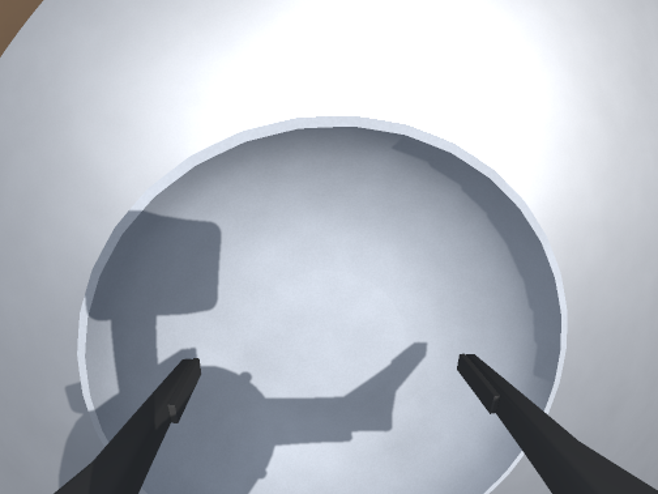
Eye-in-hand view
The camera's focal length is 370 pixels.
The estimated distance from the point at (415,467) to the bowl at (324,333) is 0.077 m.
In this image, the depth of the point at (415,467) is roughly 0.144 m.
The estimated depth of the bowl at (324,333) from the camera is 0.148 m.
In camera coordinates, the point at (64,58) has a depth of 0.120 m.
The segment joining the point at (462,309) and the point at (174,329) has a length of 0.115 m.
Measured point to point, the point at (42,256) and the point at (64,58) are 0.091 m apart.
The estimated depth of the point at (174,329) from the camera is 0.130 m.
